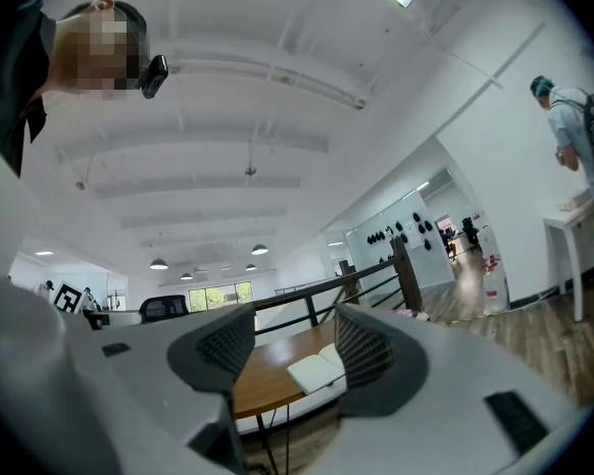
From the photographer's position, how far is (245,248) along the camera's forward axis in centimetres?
646.8

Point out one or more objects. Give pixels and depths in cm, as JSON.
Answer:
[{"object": "notebook", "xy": [316, 370], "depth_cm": 46.9}]

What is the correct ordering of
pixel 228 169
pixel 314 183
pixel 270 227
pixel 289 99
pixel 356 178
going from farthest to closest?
pixel 270 227 > pixel 314 183 > pixel 228 169 > pixel 356 178 > pixel 289 99

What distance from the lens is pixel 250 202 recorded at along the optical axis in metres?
4.24

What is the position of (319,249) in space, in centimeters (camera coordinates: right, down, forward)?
(65.3, 33.6, 433.7)

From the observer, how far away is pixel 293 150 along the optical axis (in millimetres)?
2961

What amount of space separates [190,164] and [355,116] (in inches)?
131.74

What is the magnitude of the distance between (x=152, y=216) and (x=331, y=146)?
5047 millimetres

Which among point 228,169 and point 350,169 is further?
point 228,169

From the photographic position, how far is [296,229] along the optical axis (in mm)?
4729

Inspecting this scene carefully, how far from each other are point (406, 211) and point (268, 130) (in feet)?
12.22

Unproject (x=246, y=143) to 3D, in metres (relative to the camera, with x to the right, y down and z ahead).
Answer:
(-0.936, -1.746, 2.471)

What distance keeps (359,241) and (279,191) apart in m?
3.08

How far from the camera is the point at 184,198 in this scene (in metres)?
3.26

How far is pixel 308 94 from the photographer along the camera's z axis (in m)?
1.85

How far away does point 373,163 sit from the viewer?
2.12 m

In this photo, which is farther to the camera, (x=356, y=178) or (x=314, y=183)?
(x=314, y=183)

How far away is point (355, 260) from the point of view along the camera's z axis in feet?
15.56
